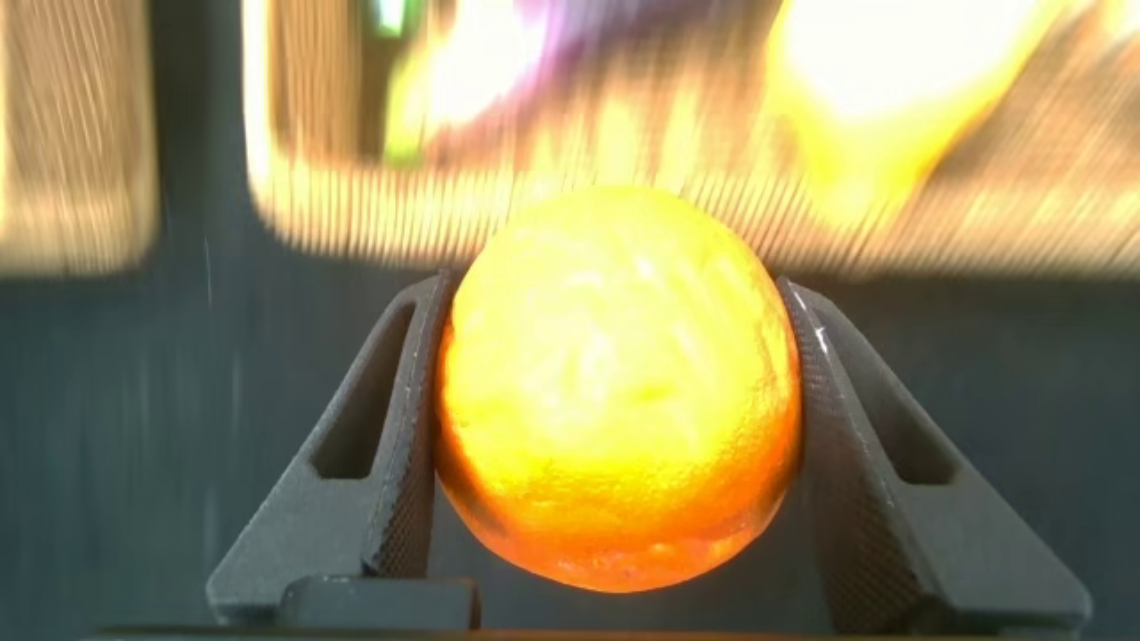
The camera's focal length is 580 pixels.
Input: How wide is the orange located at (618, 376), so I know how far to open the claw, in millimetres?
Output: 64 millimeters
